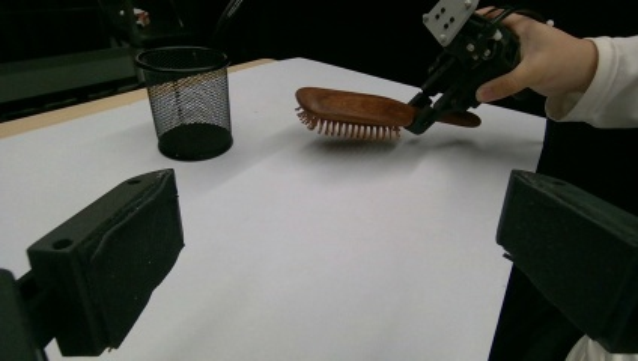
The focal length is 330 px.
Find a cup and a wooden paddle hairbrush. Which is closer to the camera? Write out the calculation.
Cup: at (184, 71), depth: about 29.7 cm
Wooden paddle hairbrush: at (360, 116), depth: about 36.7 cm
Comparison: 29.7 < 36.7
Closer to the camera: cup
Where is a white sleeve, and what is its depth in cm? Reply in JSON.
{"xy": [605, 107], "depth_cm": 34.1}
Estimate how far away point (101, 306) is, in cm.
6.3
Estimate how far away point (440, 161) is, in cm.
39.3
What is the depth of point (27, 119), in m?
0.441
